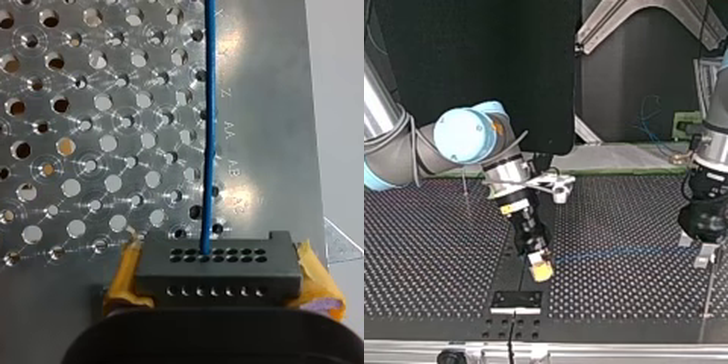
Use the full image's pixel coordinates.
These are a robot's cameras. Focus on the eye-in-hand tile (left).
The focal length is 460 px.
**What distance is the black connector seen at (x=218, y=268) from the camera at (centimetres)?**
11.1 centimetres.

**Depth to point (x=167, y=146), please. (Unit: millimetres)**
232 millimetres.

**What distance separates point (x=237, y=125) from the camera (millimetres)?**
240 millimetres.

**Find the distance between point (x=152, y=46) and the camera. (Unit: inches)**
9.1 inches.

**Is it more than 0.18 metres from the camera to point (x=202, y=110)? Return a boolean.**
True

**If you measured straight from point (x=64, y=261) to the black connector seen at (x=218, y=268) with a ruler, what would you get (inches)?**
5.2 inches.

